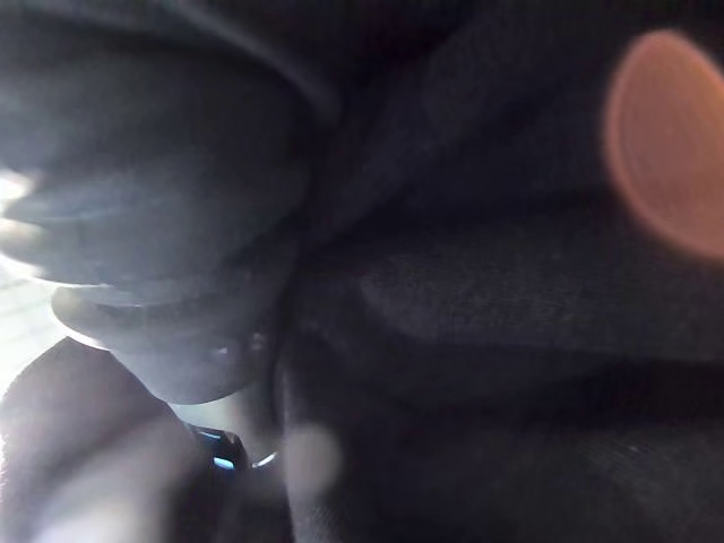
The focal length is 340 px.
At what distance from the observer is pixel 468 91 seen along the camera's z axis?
62mm

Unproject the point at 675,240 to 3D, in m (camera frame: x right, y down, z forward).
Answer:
(0.053, -0.007, 0.055)

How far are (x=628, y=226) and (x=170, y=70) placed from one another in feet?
0.246

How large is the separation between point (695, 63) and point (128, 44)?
3.31 inches

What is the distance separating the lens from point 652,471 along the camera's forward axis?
50 mm

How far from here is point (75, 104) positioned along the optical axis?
42 millimetres

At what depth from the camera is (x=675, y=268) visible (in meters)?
0.054

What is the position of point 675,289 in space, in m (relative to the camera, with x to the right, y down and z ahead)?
(0.052, 0.001, 0.054)

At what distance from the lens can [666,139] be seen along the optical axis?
2.21 inches

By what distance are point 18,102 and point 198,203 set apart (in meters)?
0.023

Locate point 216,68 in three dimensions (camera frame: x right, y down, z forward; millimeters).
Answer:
(-19, -31, 48)

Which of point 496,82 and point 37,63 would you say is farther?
point 496,82

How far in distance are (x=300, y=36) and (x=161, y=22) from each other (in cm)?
2.0

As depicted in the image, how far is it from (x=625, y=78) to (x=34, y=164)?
0.092m

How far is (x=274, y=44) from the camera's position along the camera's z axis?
5.0cm

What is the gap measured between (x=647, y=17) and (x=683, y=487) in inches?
2.88

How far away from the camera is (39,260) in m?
0.055

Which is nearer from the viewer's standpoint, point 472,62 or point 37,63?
point 37,63

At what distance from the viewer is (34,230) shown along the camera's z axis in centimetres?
5.3

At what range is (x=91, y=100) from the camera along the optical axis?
0.141ft
